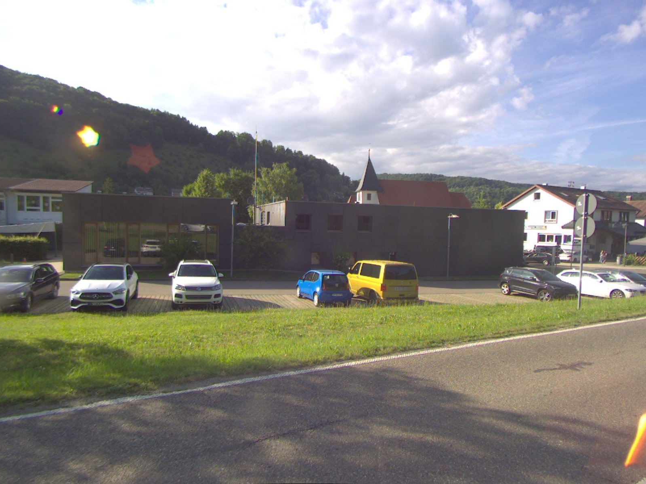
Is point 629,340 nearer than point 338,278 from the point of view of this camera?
Yes

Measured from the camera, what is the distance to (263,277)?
25.6 meters

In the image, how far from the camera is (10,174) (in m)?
47.1

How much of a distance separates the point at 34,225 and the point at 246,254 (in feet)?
76.5

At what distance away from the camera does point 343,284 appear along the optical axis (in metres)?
17.3

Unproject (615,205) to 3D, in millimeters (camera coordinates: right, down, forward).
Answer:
(42294, -5102, 59428)

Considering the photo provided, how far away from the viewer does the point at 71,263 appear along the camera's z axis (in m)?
24.9

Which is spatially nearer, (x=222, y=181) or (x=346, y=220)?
(x=346, y=220)

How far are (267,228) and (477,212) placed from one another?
19.0 meters

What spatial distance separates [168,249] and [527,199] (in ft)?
176

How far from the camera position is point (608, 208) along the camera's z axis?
59.4 metres

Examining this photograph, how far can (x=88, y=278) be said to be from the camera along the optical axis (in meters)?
14.2

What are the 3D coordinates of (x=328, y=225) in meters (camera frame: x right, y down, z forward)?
(0.47, -1.42, 35.24)

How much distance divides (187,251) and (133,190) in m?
5.45

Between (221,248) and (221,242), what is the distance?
1.45 ft

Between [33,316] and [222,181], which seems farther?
[222,181]

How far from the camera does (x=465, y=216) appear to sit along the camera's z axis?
34781 millimetres

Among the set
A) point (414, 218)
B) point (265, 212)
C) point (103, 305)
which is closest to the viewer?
point (103, 305)

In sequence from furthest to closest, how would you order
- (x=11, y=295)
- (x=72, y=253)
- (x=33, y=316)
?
(x=72, y=253) → (x=11, y=295) → (x=33, y=316)

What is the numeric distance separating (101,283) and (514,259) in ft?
112

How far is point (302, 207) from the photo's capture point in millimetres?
29789

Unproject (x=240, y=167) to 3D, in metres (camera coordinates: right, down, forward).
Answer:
(-15.82, -13.75, 75.53)

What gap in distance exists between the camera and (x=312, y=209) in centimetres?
3006
